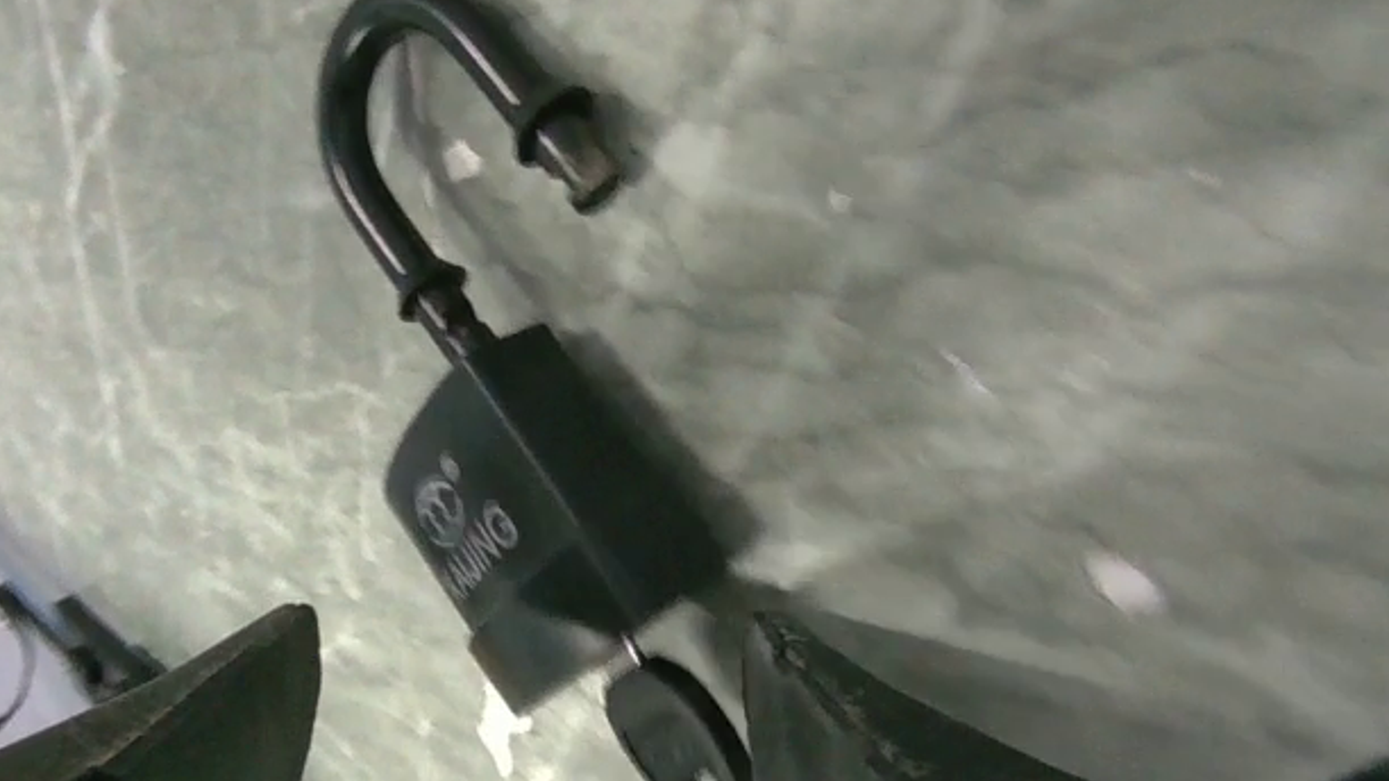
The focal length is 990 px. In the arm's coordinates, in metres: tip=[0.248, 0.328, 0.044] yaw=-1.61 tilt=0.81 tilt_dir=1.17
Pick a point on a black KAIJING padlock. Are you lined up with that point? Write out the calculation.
Black KAIJING padlock: at (563, 541)
Where the gripper would land if lowered straight down: (541, 622)
Gap right in the picture: about 0.002 m
Gap up in the picture: about 0.016 m
Picture right, in the arm's axes = (cos(yaw), sin(yaw)) = (cos(-1.61), sin(-1.61)) = (-0.039, -0.999)
Picture up, in the arm's axes = (-sin(yaw), cos(yaw)) = (0.999, -0.039)
Move = gap right * picture right + gap up * picture up = 0.002 * (-0.039, -0.999) + 0.016 * (0.999, -0.039) = (0.016, -0.003) m
Target = tip + move = (0.248, 0.328) + (0.016, -0.003) = (0.264, 0.325) m
Distance to move = sqrt(0.016^2 + (-0.003)^2) = 0.016 m
Lined up (within 0.02 m)? 0.016 < 0.02, so yes
